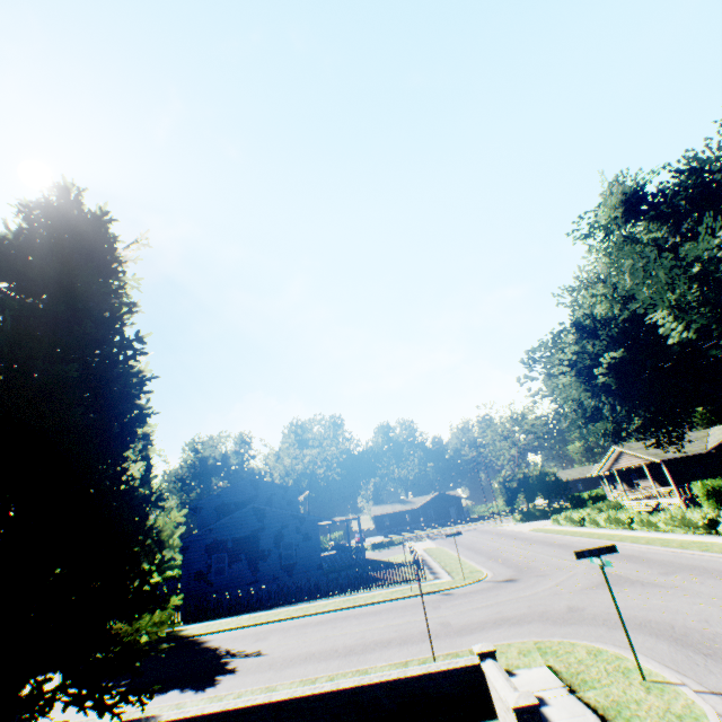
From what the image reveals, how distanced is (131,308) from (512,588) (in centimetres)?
1984

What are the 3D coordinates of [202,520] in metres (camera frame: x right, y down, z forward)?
(-15.90, 16.02, 36.22)

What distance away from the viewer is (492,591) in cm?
1683

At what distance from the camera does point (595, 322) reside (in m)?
25.0

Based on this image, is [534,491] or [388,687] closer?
[388,687]

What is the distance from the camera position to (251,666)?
42.2 ft

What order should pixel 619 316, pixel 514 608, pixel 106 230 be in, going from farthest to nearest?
pixel 619 316 > pixel 514 608 > pixel 106 230

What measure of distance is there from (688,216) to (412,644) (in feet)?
82.8

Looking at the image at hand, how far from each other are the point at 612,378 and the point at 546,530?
20746 millimetres

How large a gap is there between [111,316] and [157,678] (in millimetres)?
13284

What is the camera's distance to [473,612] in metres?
14.4

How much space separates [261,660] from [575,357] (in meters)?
23.2

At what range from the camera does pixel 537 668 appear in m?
8.77

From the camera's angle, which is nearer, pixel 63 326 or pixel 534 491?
pixel 63 326

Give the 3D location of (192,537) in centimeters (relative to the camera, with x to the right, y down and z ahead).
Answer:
(-1264, 1323, 2705)

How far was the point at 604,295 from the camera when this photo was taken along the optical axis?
23.8 meters

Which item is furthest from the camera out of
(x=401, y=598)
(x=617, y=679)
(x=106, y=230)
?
(x=401, y=598)

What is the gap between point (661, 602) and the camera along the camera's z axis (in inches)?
461

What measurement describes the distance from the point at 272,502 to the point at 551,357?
1208 inches

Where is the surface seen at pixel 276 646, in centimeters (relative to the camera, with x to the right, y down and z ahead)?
(-337, 1148, 1449)

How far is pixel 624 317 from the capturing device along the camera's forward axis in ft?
73.9

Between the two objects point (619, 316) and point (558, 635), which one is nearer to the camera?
point (558, 635)

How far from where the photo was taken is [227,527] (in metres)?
27.9
